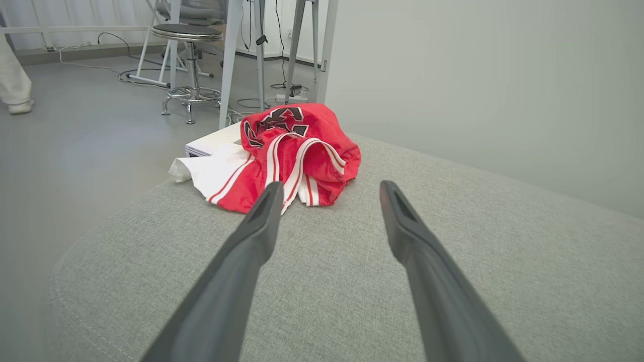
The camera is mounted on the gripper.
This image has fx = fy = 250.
For pixel (183, 85) versus the stool seen at (188, 61), the deeper object is pixel (183, 85).
For pixel (254, 245) versus pixel (308, 132), the deeper object is pixel (308, 132).
For pixel (170, 141) versus pixel (540, 179), the deeper object is pixel (170, 141).
For pixel (133, 31) versus pixel (304, 141), the deeper object is pixel (133, 31).
